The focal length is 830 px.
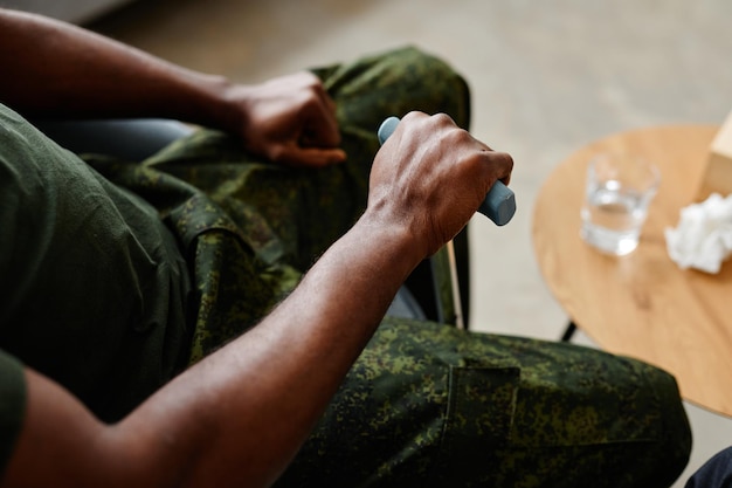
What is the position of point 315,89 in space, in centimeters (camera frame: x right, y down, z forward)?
(-6, -19, 100)

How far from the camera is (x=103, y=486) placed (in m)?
0.50

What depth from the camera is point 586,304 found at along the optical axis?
101 cm

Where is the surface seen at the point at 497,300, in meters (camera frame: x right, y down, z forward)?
(0.24, 0.10, 1.54)

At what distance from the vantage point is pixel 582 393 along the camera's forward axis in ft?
2.61

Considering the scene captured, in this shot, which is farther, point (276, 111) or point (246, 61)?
point (246, 61)

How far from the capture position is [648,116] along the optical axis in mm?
1894

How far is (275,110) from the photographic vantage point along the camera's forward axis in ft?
3.27

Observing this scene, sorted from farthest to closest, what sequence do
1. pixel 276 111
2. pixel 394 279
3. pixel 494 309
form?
pixel 494 309, pixel 276 111, pixel 394 279

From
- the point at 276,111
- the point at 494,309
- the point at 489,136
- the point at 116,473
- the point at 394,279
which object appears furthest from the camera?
the point at 489,136

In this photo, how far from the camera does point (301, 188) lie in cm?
100

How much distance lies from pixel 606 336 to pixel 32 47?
722 millimetres

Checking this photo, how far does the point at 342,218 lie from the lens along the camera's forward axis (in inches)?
40.2

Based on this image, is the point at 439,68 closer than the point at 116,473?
No

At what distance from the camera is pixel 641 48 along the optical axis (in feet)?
6.84

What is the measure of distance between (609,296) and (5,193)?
704 millimetres

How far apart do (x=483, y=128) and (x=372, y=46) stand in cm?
41

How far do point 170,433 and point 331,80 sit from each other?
0.65 metres

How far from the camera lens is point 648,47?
209 cm

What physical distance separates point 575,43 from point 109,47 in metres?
1.42

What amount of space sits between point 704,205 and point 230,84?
2.02 ft

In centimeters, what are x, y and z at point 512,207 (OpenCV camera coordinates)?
(12, -3, 68)
